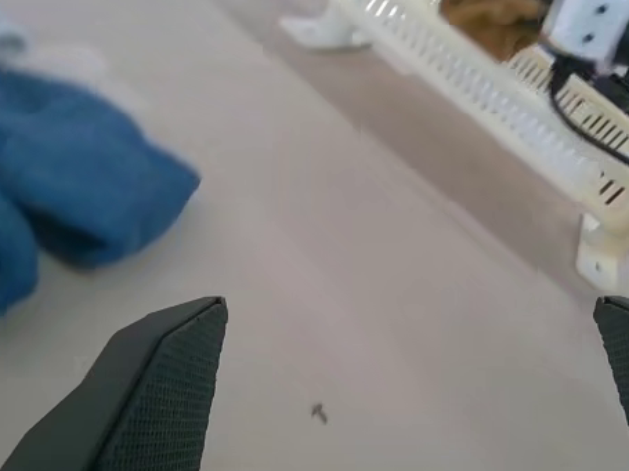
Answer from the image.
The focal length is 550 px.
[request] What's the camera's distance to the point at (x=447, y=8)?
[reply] approximately 16.6 in
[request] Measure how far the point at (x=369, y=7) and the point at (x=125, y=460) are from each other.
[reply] approximately 17.6 in
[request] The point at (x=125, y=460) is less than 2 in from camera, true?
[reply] no
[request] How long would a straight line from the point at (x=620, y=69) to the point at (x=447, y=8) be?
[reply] approximately 5.4 in
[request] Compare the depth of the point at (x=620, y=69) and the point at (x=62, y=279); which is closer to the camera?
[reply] the point at (x=62, y=279)
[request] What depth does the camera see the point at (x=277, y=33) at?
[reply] approximately 19.5 in
